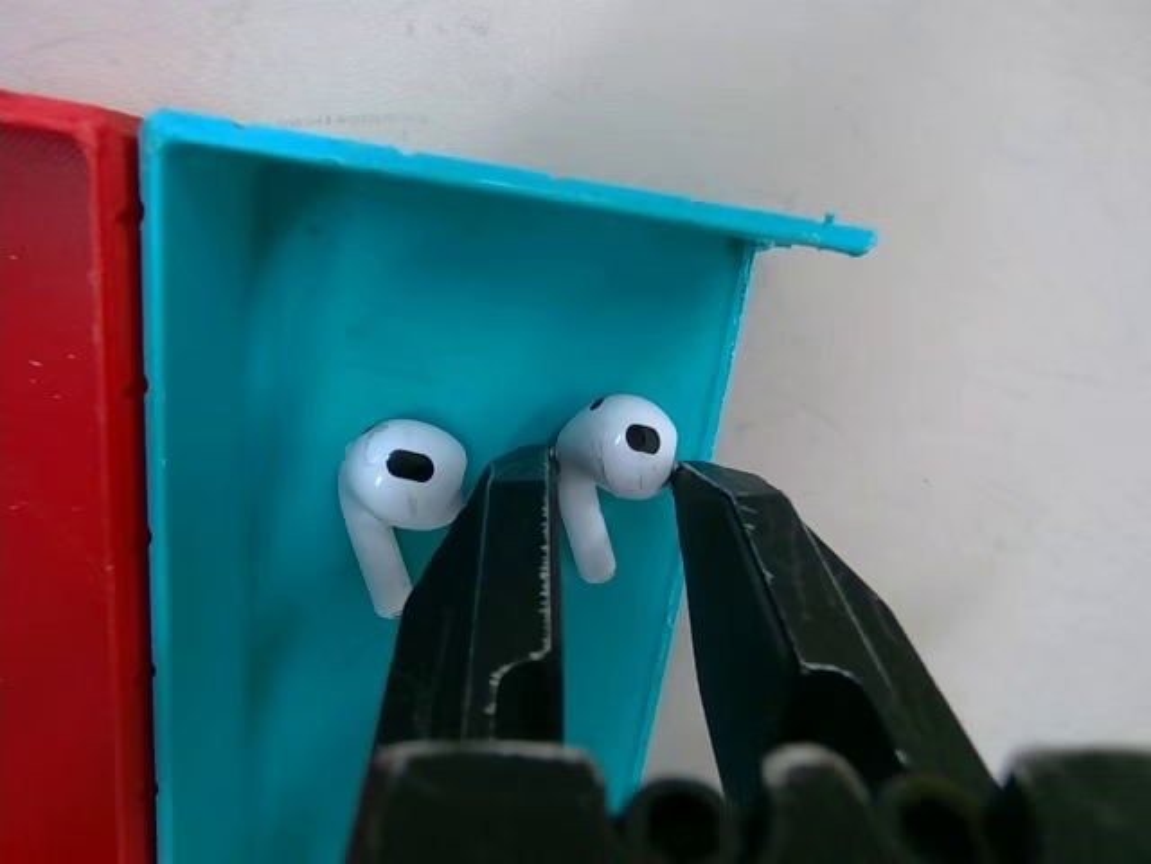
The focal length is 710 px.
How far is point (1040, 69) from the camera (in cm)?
11.8
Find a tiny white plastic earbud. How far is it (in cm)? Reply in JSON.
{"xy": [617, 445], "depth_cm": 9.5}
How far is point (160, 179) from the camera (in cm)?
6.9
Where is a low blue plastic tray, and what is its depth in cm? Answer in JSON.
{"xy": [337, 287], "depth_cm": 9.8}
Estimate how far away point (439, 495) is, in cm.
10.0
